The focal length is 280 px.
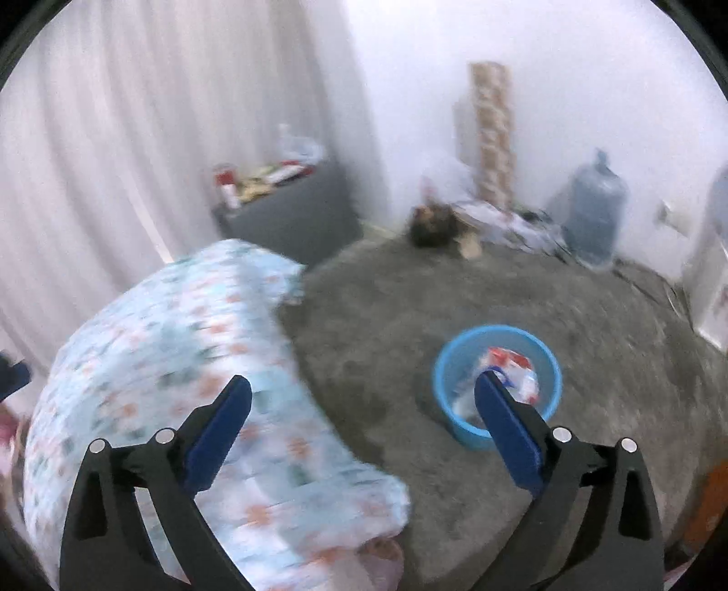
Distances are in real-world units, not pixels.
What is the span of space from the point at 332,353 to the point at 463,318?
1.427 feet

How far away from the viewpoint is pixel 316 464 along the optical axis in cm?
21.8

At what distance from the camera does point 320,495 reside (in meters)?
0.19

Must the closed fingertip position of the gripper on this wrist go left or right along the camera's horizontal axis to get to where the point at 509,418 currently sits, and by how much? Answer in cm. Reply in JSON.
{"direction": "right", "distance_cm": 4.9}

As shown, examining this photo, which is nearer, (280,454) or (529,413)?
(529,413)

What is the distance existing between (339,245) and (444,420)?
927 mm

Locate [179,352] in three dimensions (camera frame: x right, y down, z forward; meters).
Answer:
(-0.224, 0.064, 0.292)

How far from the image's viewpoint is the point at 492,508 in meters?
0.44

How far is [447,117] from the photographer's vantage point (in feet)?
3.87

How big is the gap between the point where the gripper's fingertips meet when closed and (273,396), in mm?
159

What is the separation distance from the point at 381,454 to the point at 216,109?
145.6cm

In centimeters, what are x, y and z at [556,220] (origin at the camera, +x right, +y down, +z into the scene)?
(96.4, -39.6, 109.8)

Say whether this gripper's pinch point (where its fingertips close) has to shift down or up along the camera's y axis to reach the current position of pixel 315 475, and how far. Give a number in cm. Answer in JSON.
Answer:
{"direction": "down", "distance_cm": 11.2}

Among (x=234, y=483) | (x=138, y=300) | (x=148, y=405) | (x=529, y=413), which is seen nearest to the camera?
(x=529, y=413)

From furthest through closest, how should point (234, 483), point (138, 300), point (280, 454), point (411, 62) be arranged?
point (411, 62)
point (138, 300)
point (280, 454)
point (234, 483)

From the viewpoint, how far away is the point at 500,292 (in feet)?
2.96

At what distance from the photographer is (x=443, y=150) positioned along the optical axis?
1.26 meters

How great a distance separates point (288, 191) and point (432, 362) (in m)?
0.82

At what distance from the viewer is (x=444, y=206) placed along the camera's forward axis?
119.2 centimetres

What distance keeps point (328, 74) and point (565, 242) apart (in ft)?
4.23

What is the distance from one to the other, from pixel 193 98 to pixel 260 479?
1378 mm

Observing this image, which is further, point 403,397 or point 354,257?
point 354,257

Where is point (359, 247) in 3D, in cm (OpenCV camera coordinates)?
(-0.8, -25.4, 132.0)

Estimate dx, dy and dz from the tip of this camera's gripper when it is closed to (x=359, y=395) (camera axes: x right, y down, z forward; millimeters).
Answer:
(-4, 226, 616)

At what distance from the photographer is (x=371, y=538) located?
182 mm

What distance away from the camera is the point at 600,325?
2.215 ft
